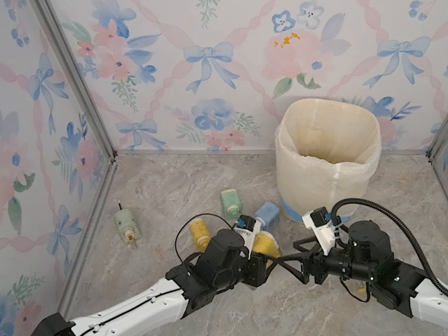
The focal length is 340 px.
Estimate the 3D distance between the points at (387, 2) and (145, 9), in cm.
62.6
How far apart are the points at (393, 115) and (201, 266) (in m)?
0.864
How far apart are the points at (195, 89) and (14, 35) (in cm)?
47.1
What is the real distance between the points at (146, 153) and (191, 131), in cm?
19.2
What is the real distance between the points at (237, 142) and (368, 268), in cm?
74.3
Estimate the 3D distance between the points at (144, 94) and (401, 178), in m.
0.904
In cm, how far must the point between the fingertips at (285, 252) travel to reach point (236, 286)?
13.7
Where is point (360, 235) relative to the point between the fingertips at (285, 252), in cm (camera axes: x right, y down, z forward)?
12.1, -6.0, -15.1
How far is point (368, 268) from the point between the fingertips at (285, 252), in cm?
20.2
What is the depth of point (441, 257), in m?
0.968
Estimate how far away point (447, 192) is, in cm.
118.8
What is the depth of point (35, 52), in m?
0.876
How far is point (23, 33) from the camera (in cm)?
80.2
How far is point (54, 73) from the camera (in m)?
0.927
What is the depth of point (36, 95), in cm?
85.6
